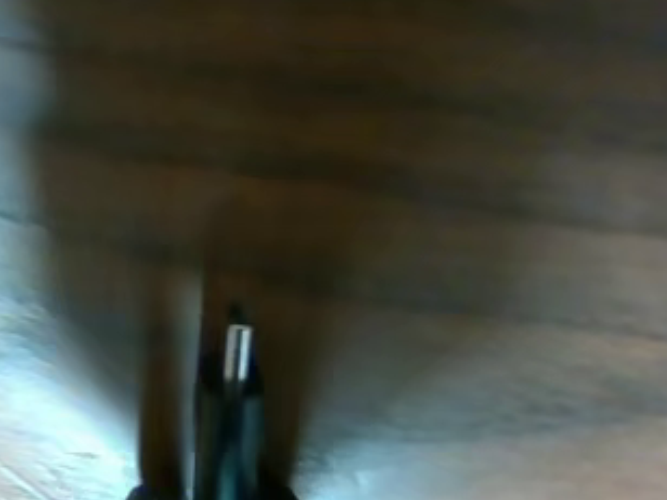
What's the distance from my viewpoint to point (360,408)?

9 centimeters

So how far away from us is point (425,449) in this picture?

9 centimeters

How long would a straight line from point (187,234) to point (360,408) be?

3 centimeters

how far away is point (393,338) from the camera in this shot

8 centimeters

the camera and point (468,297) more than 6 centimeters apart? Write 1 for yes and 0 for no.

1

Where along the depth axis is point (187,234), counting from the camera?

7 centimeters

